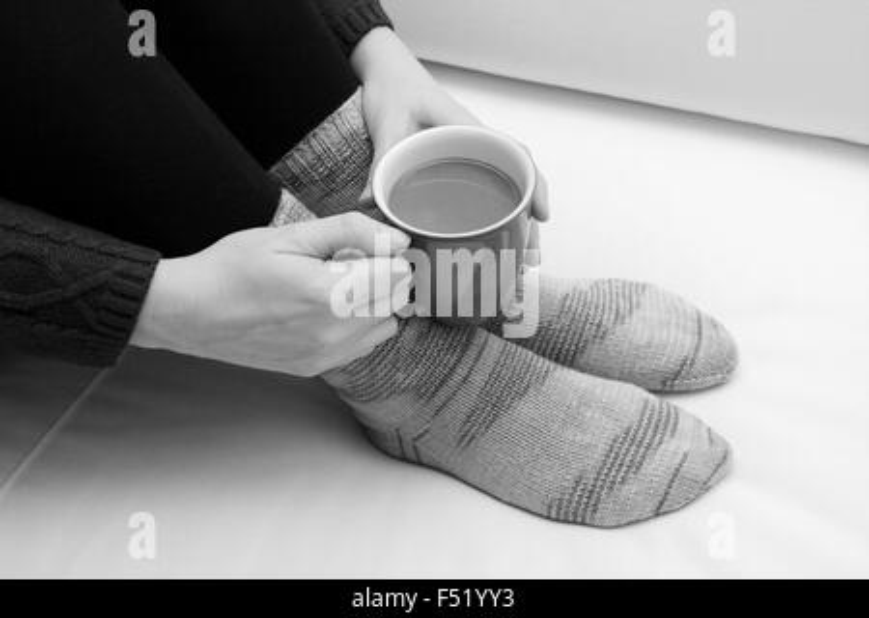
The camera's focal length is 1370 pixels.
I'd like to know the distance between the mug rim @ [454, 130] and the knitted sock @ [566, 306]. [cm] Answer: My estimate is 18.1 cm.
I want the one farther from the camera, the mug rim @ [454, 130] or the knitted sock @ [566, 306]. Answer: I think the knitted sock.
